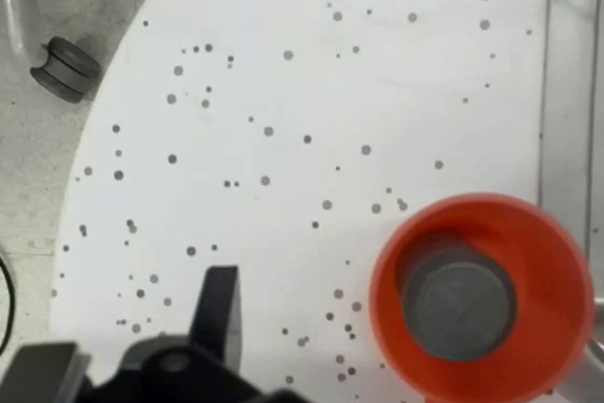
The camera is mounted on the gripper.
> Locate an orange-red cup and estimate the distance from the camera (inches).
<554, 313>, 7.5 inches
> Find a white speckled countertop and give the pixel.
<237, 115>
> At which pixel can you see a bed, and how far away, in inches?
Not in view.
